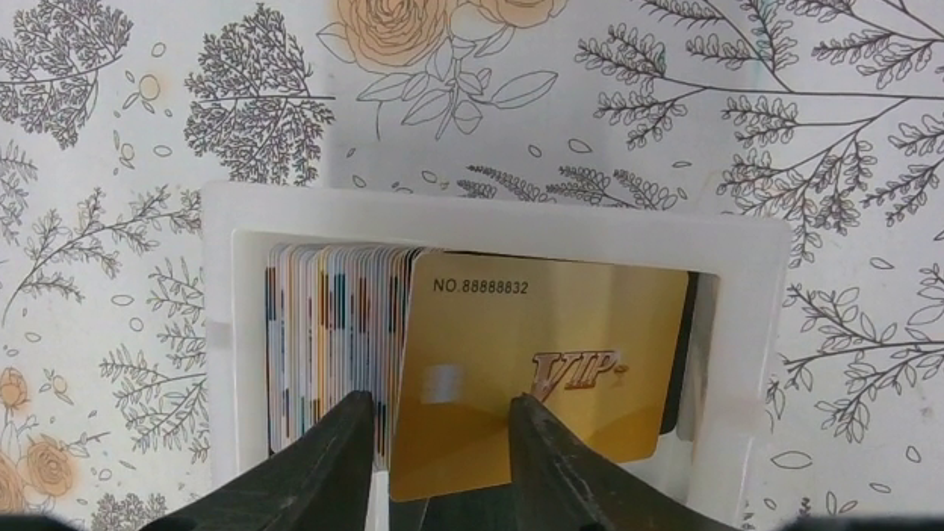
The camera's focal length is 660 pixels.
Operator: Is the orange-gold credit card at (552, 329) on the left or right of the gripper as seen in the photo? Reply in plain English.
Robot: Compared with the jaws, the orange-gold credit card at (552, 329) is off to the right.
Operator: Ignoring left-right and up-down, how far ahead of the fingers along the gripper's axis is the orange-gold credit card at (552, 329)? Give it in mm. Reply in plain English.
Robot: Counting only the direction the gripper points, the orange-gold credit card at (552, 329) is ahead of the jaw tips by 11mm.
